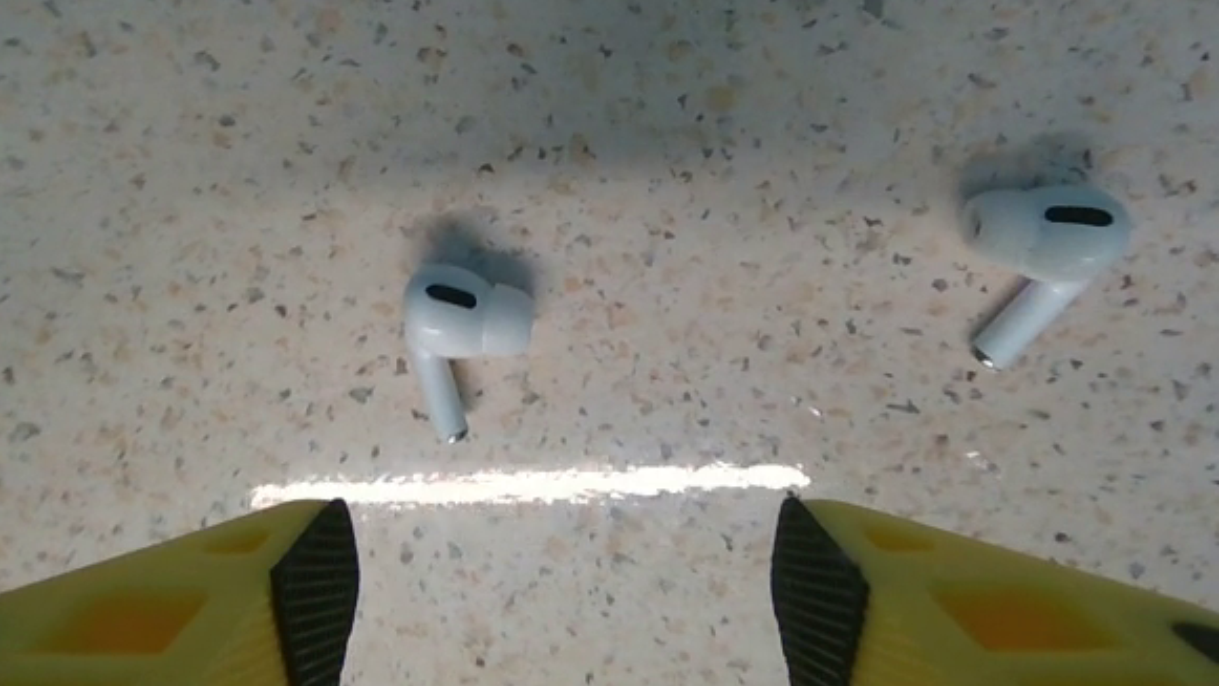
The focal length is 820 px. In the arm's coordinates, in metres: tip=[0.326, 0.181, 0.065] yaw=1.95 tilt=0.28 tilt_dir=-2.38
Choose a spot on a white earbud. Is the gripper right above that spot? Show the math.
White earbud: at (456, 313)
Where the gripper would land: (593, 371)
Gap right in the image: about -0.021 m
Gap up in the image: about 0.014 m
Image right, in the arm's axes = (cos(yaw), sin(yaw)) = (cos(1.95), sin(1.95)) = (-0.370, 0.929)
Image up, in the arm's axes = (-sin(yaw), cos(yaw)) = (-0.929, -0.370)
Move = gap right * image right + gap up * image up = -0.021 * (-0.370, 0.929) + 0.014 * (-0.929, -0.370) = (-0.005, -0.025) m
Target = tip + move = (0.326, 0.181) + (-0.005, -0.025) = (0.321, 0.156) m
Distance to move = sqrt((-0.005)^2 + (-0.025)^2) = 0.025 m
Lined up (within 0.02 m)? 0.025 >= 0.02, so no
